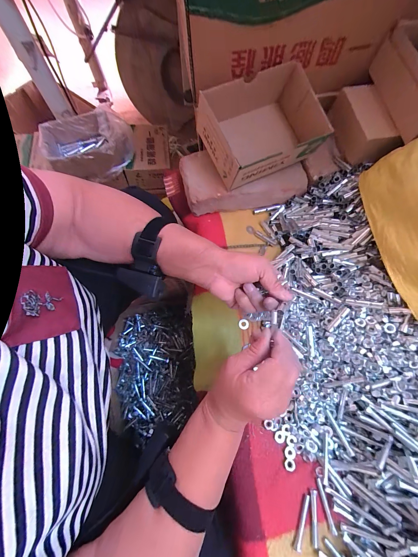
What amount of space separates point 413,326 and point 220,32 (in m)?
0.520

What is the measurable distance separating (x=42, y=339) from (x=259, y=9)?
20.97 inches

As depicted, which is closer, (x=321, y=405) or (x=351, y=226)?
(x=321, y=405)

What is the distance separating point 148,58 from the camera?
0.739 metres

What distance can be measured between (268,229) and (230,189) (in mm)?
113

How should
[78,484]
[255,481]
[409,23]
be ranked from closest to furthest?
[78,484] → [255,481] → [409,23]

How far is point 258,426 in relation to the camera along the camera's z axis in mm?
330

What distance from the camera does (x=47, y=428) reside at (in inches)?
9.26

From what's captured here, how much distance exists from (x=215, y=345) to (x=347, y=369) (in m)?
0.194

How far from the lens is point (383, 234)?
1.121 ft

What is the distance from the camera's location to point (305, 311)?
0.379m

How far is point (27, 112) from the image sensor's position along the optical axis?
107.8 centimetres

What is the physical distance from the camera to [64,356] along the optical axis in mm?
283

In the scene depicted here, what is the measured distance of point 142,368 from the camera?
0.624 meters

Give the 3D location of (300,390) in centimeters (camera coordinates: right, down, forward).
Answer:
(13.6, 16.7, 34.3)

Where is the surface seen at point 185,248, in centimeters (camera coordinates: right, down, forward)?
(-3.1, -4.0, 30.7)

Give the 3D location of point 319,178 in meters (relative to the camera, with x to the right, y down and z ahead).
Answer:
(0.210, -0.191, 0.440)

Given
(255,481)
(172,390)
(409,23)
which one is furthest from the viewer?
(172,390)

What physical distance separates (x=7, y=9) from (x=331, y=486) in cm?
114.4

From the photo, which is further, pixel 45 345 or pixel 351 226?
pixel 351 226

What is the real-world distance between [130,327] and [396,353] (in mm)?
678

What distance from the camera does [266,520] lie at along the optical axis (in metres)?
0.295

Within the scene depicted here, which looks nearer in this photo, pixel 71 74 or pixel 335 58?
pixel 335 58
